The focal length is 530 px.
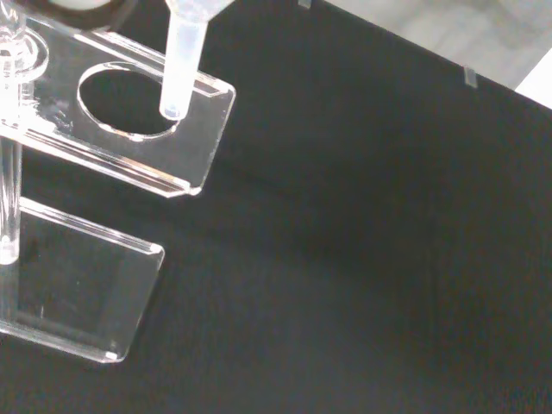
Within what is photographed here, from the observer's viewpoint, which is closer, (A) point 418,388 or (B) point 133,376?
(B) point 133,376

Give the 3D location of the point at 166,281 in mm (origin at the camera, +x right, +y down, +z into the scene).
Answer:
(-86, 57, 405)

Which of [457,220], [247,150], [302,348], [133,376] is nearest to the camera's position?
[133,376]

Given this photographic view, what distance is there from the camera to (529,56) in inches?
45.40

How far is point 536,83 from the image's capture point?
46.47 inches

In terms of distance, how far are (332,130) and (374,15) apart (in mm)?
681

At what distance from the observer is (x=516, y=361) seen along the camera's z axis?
0.497m

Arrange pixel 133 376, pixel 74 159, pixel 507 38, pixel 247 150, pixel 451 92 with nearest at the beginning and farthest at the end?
pixel 74 159
pixel 133 376
pixel 247 150
pixel 451 92
pixel 507 38

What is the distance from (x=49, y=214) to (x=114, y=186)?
2.24 inches

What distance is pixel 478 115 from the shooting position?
0.729 m

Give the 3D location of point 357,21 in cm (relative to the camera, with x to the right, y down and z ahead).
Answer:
(11.2, -26.5, 75.2)

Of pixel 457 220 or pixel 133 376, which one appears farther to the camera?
pixel 457 220

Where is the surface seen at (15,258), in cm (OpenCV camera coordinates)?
(-18.0, 3.5, 36.6)

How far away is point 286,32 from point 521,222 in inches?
14.41

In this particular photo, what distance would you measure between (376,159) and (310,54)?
0.168 m

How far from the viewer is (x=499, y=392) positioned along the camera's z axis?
18.44 inches

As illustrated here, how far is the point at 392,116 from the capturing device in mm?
651

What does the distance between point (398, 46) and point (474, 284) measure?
1.242 feet

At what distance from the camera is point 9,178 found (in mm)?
296

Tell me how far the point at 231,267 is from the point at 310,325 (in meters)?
0.080

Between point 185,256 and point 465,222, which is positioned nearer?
point 185,256

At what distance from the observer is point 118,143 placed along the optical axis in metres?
0.227

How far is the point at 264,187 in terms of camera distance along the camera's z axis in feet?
1.641
